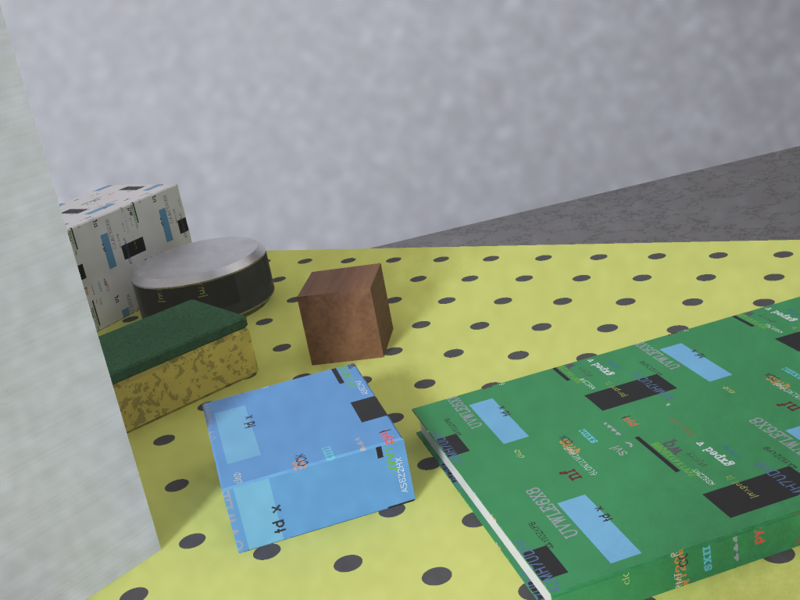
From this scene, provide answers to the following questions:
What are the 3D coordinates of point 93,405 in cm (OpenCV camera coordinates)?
(-10.9, 3.8, 37.3)

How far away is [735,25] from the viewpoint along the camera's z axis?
380.2 cm

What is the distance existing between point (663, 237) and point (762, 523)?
3.056 m

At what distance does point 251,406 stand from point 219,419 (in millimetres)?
15

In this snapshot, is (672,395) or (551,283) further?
(551,283)

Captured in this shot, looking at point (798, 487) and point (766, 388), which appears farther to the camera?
point (766, 388)

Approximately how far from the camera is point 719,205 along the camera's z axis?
11.469 ft

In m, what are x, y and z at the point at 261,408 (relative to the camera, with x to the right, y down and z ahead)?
(-0.058, 0.046, 0.441)

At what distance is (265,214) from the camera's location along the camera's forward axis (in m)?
3.615

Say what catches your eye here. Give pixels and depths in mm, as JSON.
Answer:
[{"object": "can", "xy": [206, 276], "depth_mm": 619}, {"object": "block", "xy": [345, 314], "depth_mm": 536}]

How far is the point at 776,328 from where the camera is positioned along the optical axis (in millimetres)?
462

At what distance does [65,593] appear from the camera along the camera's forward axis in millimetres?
372

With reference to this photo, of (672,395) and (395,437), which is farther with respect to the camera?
(672,395)

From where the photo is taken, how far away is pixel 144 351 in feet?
1.698

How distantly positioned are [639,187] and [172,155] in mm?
1684

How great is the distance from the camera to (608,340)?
1.682 feet

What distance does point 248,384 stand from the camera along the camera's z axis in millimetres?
540

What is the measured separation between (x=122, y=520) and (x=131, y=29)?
3.190m
